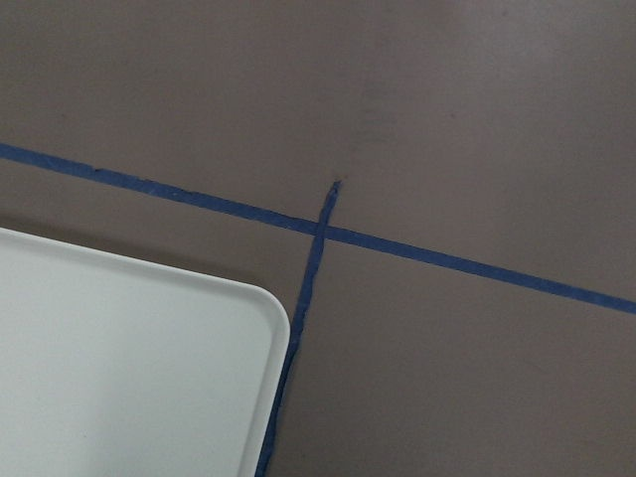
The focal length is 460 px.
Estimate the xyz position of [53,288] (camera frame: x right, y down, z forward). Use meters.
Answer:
(-0.182, 0.033, 0.317)

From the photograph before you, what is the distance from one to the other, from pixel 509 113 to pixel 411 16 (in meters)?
0.108

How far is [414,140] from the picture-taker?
0.356 meters

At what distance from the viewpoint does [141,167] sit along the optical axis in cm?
32.8

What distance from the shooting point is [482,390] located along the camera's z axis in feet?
1.188

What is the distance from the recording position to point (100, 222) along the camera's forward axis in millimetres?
324

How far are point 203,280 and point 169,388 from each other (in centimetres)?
8.0

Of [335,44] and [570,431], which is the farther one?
[570,431]

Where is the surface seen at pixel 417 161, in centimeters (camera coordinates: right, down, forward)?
(7.7, -6.2, 35.7)

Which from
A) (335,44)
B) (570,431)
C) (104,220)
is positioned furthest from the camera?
(570,431)

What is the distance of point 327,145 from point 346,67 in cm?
6.2

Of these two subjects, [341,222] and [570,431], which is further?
[570,431]

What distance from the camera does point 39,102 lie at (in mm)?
320

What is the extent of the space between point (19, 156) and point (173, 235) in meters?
0.116

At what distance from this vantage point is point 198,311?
1.082 ft

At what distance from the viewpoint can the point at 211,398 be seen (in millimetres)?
331

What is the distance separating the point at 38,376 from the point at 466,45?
1.303 ft

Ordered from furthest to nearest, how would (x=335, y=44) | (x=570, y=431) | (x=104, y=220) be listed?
(x=570, y=431), (x=335, y=44), (x=104, y=220)

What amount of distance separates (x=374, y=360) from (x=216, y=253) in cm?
14.3

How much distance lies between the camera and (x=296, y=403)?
0.342 m

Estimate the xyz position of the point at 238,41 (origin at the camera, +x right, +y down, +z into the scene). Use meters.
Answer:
(-0.058, -0.147, 0.339)

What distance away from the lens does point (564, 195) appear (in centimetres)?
37.3

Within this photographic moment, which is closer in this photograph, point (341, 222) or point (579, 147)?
point (341, 222)
